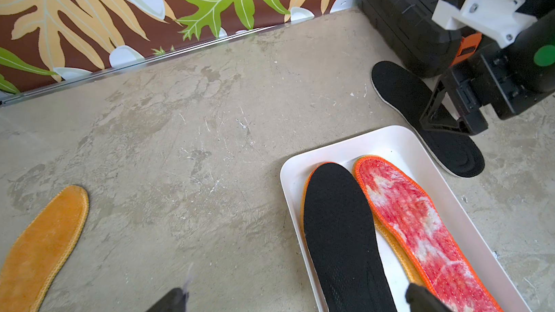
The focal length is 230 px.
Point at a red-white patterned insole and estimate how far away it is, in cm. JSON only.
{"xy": [402, 204], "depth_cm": 28.4}
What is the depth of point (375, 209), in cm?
27.6
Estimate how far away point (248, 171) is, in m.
0.339
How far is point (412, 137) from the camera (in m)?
0.308
